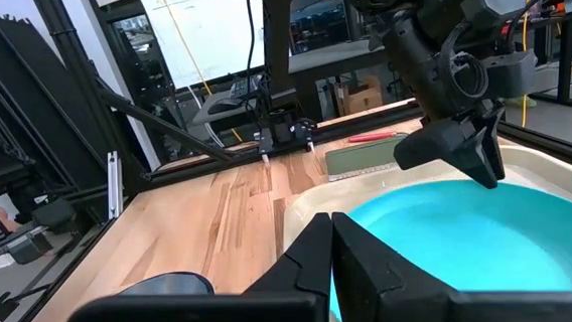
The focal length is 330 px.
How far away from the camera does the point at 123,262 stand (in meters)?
0.487

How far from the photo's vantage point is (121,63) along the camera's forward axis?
3351 millimetres

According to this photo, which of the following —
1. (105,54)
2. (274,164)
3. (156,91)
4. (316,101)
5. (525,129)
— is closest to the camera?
(525,129)

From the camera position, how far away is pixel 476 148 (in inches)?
12.65

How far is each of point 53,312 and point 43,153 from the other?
2.455 meters

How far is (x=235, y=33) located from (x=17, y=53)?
160.1 cm

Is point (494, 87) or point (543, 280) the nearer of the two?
point (543, 280)

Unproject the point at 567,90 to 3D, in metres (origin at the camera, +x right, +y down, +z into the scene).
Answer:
(2.477, -0.626, 2.713)

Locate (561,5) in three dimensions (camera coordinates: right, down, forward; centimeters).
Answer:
(201.2, -113.8, 226.8)

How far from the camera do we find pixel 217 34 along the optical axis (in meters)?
2.935

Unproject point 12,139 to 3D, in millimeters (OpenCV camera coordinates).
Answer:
(-1890, -148, 2341)

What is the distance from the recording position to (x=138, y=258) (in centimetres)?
48.8

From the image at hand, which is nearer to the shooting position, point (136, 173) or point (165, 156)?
point (136, 173)

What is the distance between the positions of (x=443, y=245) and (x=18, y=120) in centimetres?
281.9

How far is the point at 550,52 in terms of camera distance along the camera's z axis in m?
3.460

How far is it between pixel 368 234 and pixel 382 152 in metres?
0.510

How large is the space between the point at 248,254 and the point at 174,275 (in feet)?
0.298

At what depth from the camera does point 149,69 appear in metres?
3.512

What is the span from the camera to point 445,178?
44.0 centimetres

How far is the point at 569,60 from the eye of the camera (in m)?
2.646

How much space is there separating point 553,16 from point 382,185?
9.212ft

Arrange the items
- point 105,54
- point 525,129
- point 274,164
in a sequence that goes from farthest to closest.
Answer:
point 105,54
point 274,164
point 525,129

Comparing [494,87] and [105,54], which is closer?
[494,87]
